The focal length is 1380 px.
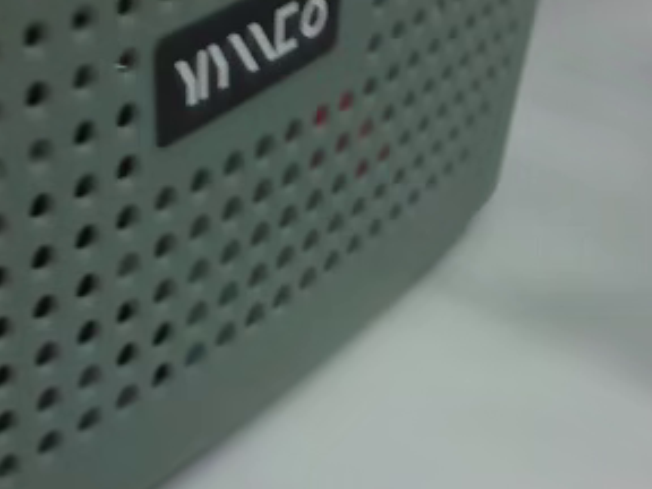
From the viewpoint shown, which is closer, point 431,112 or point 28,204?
point 28,204

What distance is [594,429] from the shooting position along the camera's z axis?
342mm

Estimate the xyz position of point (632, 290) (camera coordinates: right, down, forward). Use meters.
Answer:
(0.087, 0.013, 0.400)

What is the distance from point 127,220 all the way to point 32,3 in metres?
0.051

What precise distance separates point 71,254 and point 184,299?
0.126 feet

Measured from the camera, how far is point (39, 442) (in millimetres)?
252

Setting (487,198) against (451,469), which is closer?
(451,469)

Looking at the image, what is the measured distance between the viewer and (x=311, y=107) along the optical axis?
0.290 metres

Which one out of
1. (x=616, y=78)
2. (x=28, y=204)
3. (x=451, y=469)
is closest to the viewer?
(x=28, y=204)

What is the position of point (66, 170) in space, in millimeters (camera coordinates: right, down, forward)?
(-44, -13, 232)

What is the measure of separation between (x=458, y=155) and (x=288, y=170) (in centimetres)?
9.6

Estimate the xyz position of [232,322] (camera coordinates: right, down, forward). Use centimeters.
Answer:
(-2.0, 1.7, 29.2)

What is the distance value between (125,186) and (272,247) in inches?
2.24

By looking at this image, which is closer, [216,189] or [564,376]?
[216,189]

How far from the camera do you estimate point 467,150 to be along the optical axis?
1.255ft

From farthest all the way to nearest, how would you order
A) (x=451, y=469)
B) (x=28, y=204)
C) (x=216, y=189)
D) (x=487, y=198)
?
1. (x=487, y=198)
2. (x=451, y=469)
3. (x=216, y=189)
4. (x=28, y=204)

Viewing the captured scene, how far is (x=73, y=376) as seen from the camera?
25.2 centimetres

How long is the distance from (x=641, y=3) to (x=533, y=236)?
8.67 inches

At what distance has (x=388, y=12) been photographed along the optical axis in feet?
0.999

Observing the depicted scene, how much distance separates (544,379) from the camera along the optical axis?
14.10 inches

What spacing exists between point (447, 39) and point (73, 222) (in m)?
0.136

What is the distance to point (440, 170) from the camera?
367 millimetres

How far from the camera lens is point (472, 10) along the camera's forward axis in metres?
0.347
